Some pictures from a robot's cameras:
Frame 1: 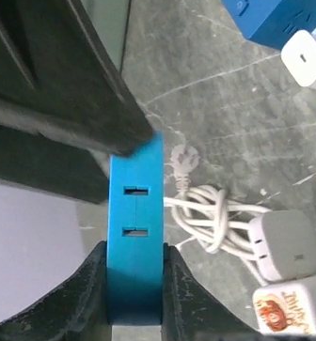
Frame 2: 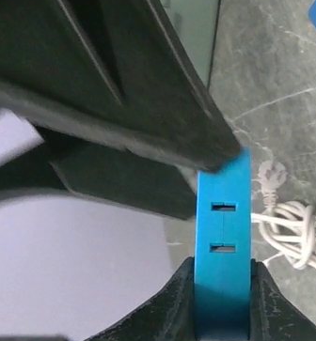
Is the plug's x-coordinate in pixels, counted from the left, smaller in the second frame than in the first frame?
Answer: no
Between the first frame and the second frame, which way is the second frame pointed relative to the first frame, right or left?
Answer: left
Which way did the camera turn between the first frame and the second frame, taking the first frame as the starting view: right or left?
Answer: left
